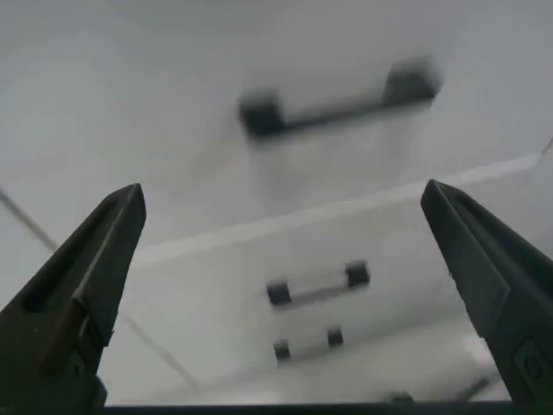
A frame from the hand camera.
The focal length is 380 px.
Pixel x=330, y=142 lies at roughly 218 mm from the camera.
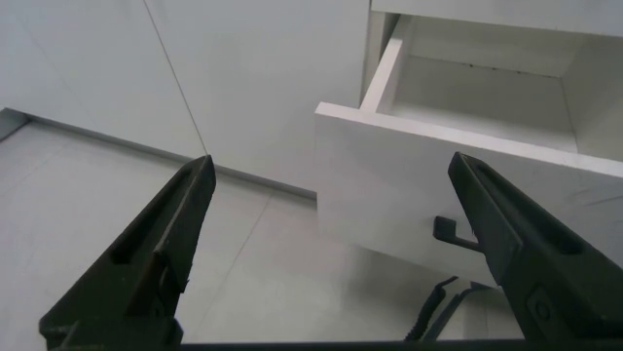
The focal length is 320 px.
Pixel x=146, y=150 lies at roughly 1089 mm from the camera.
